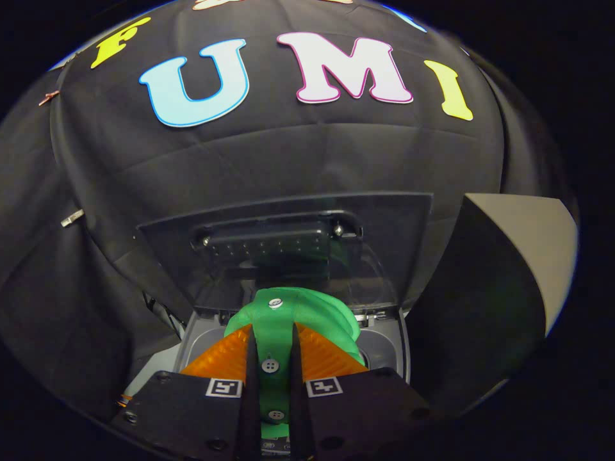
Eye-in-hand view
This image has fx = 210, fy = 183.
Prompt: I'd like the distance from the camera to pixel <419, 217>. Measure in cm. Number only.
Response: 21

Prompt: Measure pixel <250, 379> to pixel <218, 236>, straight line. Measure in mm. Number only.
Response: 186

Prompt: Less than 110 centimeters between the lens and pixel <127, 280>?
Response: Yes

